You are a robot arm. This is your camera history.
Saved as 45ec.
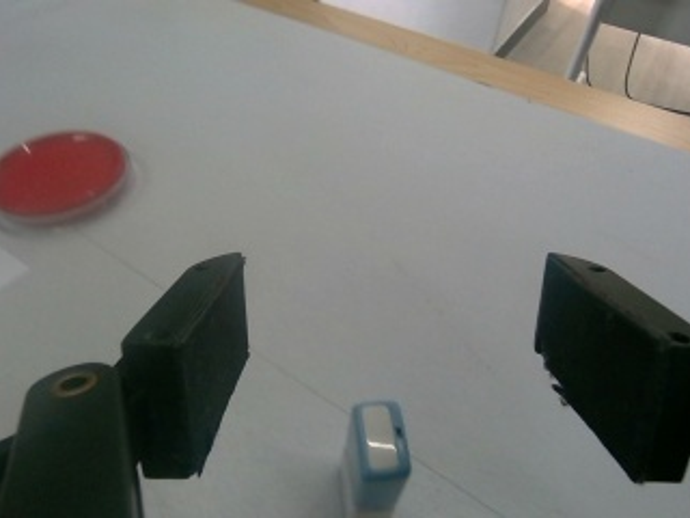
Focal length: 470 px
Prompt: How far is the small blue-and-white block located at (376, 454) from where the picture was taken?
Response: 5.1 inches

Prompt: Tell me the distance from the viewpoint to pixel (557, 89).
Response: 16.8 inches

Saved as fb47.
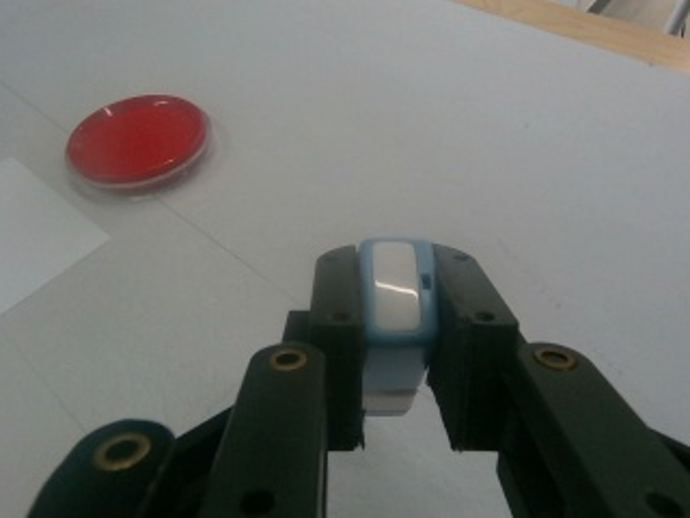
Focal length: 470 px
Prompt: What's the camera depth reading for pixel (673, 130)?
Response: 10.8 inches

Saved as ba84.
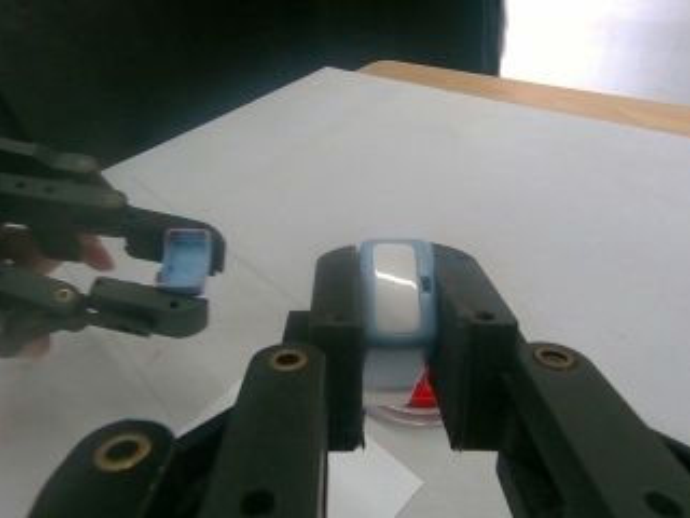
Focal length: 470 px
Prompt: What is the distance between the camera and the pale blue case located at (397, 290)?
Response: 3.5 inches

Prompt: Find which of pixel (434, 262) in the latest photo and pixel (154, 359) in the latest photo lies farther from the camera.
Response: pixel (154, 359) in the latest photo

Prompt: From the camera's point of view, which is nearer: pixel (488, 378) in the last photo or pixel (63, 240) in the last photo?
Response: pixel (488, 378) in the last photo

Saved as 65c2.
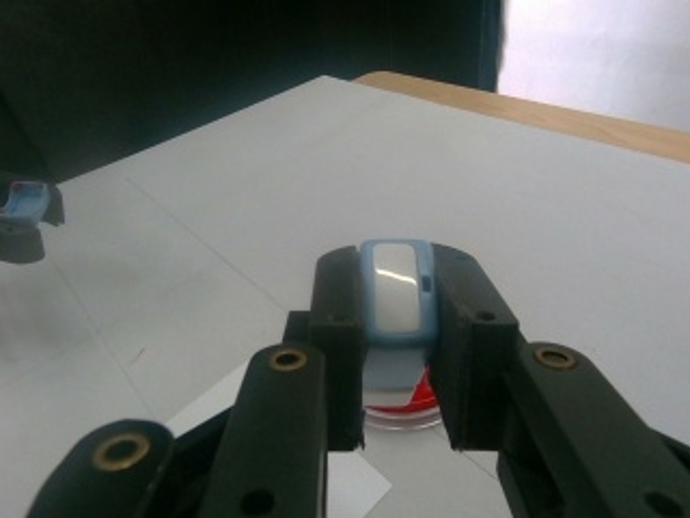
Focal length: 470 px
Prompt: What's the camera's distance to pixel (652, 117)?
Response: 56.7 inches

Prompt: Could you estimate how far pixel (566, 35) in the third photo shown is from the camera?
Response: 57.8 inches

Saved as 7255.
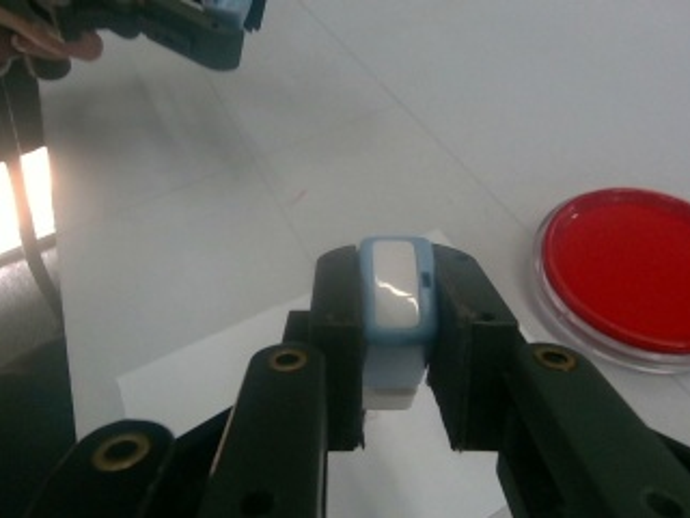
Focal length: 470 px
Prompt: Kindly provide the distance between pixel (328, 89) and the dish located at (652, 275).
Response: 8.0 inches

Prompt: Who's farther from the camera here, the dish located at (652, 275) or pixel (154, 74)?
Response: pixel (154, 74)

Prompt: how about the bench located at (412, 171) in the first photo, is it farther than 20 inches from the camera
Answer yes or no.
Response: no

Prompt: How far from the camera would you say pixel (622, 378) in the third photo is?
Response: 8.2 inches

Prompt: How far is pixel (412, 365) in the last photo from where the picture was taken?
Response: 3.6 inches

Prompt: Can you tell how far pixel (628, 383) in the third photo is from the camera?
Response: 8.1 inches

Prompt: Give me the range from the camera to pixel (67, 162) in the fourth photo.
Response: 42.9 inches

